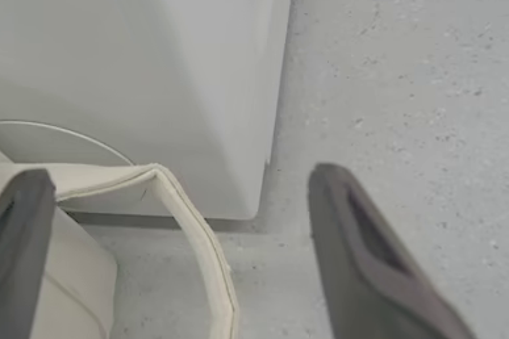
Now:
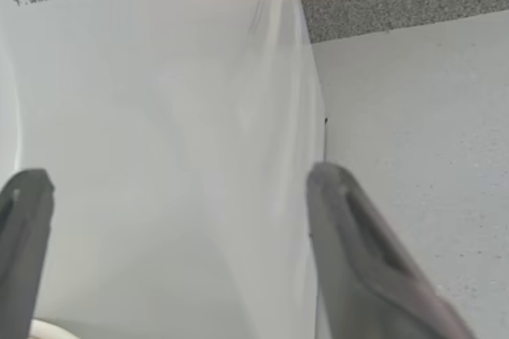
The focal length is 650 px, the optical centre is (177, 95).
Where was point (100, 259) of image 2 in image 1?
out of view
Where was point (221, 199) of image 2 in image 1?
out of view
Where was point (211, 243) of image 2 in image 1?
out of view
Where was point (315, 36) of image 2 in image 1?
out of view
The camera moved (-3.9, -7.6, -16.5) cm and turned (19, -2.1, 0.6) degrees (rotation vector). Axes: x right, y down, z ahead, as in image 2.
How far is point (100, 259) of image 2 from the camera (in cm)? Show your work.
Same point in image 1: out of view, so can't triangulate
Depth by eye ≈ 41.9 cm
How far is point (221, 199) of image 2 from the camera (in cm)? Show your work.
Same point in image 1: out of view, so can't triangulate
Depth by eye ≈ 38.9 cm
